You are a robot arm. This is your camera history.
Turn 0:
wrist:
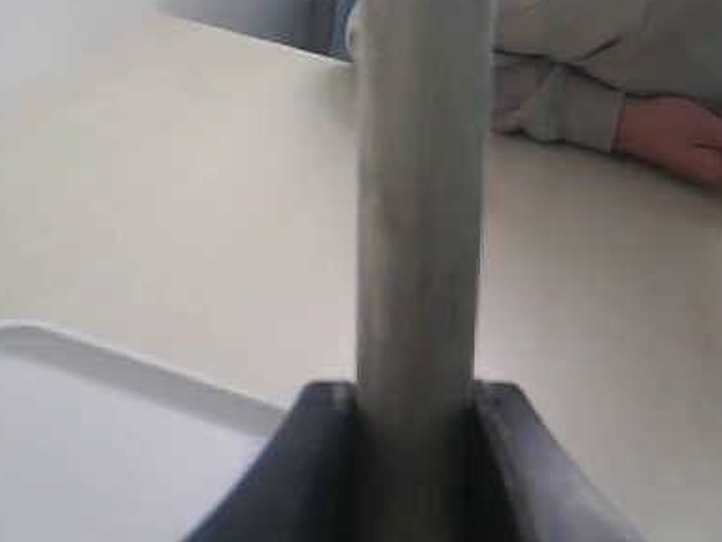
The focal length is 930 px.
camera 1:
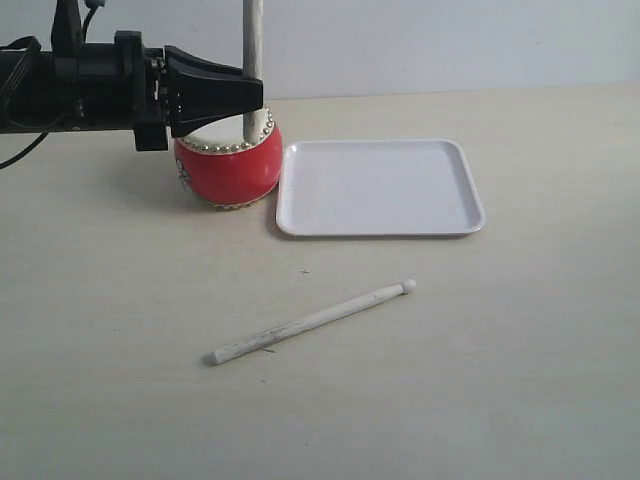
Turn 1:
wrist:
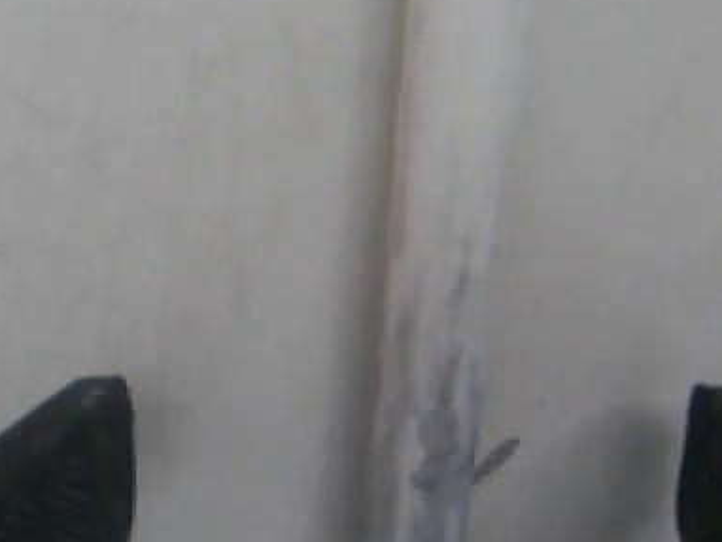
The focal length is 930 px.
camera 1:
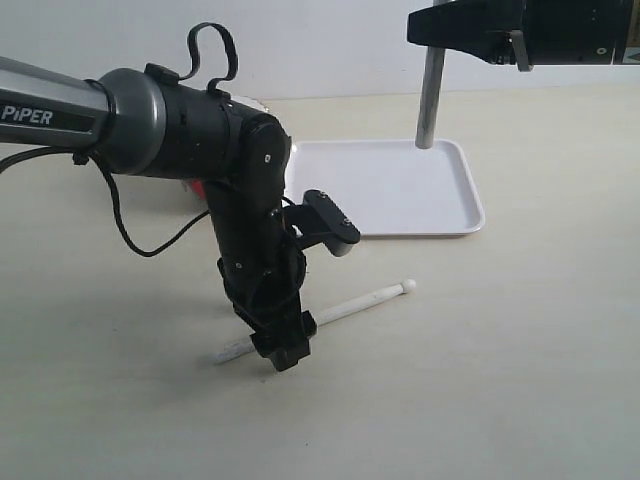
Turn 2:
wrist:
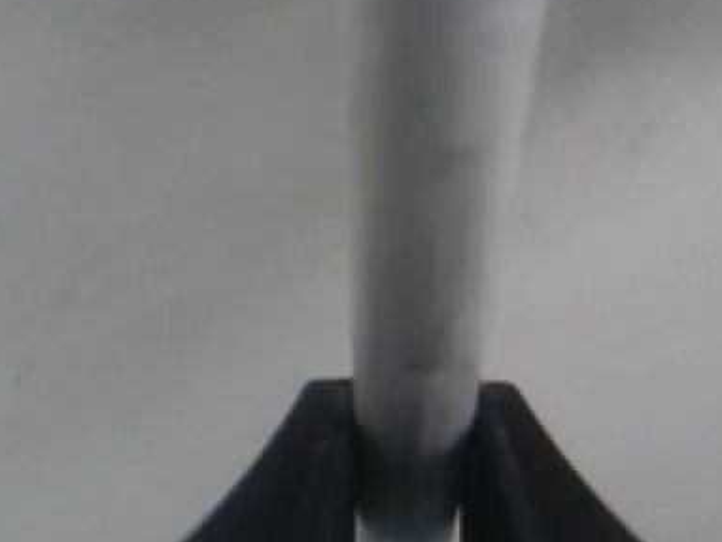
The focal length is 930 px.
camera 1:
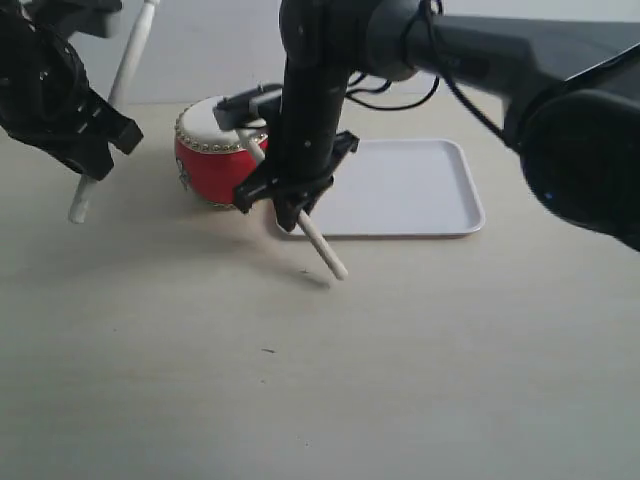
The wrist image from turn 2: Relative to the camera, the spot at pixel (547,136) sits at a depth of 27.8 cm.
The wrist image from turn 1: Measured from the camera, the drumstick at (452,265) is 11.3 cm away.
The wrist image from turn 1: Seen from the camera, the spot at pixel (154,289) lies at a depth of 12.3 cm.
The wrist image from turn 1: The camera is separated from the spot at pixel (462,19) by 10.3 cm.
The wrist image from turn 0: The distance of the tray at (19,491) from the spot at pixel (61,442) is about 3.0 cm.
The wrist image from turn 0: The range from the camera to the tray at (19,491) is 40.8 cm.
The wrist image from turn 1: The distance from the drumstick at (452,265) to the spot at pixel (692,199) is 3.3 cm.
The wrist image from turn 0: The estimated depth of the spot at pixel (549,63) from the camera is 78.9 cm.
